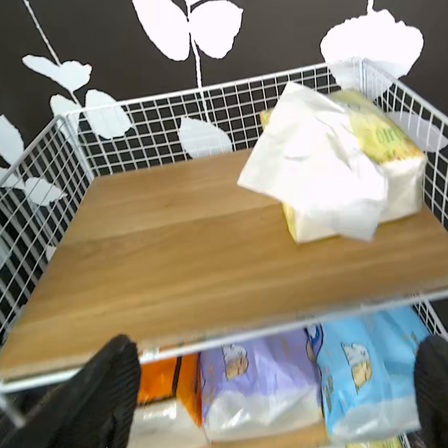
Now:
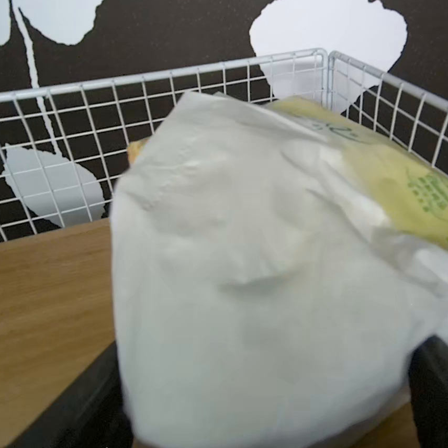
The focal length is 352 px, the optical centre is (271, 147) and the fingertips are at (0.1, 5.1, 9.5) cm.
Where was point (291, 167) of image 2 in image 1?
[319, 122]
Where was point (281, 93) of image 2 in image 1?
[342, 83]
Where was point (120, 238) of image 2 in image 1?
[256, 149]
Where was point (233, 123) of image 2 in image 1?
[302, 102]
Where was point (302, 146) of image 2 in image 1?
[327, 113]
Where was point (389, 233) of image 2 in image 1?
[355, 150]
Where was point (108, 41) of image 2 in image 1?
[239, 55]
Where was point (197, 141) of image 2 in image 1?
[289, 110]
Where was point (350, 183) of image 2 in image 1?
[348, 130]
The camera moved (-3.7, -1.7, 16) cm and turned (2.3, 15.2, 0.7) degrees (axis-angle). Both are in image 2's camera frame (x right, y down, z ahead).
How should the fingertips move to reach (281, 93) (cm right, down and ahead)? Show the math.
Match in image 1: (342, 83)
Lens distortion: small
With the camera's turn undone = (342, 83) rotated by (-2.3, -15.2, -0.7) degrees = (247, 98)
Shift in x = 247 - 281 = -34 px
Pixels from centre = 247 - 271 = -24 px
Depth = (focal length × move right - pixels from centre × move ahead) / shift = (352 × (-3.7) - (-24) × 16) / (-34) = (-1302.4 - (-384)) / (-34) = -918.4 / (-34) = 27.0 cm
Right of the camera ≈ 0.7 cm
Down from the camera ≈ -3.8 cm
From the fingertips = (right, down, depth) - fingertips = (0.7, -3.8, 27.0) - (0.1, 5.1, 9.5) = (0.6, -8.9, 17.5) cm
Would the fingertips close on that exact spot? no
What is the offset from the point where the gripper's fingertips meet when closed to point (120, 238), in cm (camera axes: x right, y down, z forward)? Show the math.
Match in image 1: (256, 149)
Lens distortion: small, but non-square pixels can throw off triangulation
Estimated depth ≈ 8.9 cm
Right of the camera = (x - centre x) × depth / focal length = (120 - 271) × 8.9 / 352 = -3.8 cm
Down from the camera = (y - centre y) × depth / focal length = (238 - 147) × 8.9 / 352 = 2.3 cm
From the fingertips = (right, down, depth) - fingertips = (-3.8, 2.3, 8.9) - (0.1, 5.1, 9.5) = (-3.9, -2.8, -0.6) cm
Would the fingertips close on that exact spot? no
